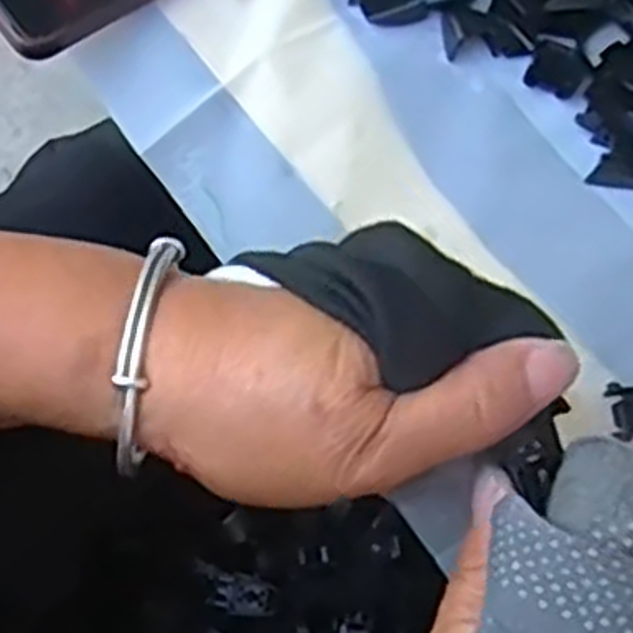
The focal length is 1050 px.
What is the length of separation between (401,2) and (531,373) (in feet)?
0.629

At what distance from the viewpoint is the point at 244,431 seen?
25.5 centimetres

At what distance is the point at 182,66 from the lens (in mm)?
391

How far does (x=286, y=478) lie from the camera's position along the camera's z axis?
257 millimetres

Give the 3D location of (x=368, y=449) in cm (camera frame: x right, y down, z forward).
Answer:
(1.2, 3.1, 25.3)

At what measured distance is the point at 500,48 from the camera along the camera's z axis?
0.399 metres

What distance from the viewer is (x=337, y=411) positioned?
250mm

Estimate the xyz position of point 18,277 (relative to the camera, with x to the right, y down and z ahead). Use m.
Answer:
(-0.078, -0.010, 0.268)

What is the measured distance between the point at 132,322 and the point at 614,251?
0.186 m

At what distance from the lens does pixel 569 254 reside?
37.5cm

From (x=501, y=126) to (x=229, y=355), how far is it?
0.578 feet

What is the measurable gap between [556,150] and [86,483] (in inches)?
9.39

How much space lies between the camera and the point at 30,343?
25.8 centimetres

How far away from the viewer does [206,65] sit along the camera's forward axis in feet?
1.286

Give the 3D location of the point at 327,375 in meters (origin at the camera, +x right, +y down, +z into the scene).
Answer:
(0.002, 0.014, 0.251)

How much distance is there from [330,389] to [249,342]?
0.077 feet

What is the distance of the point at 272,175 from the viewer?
0.380 meters
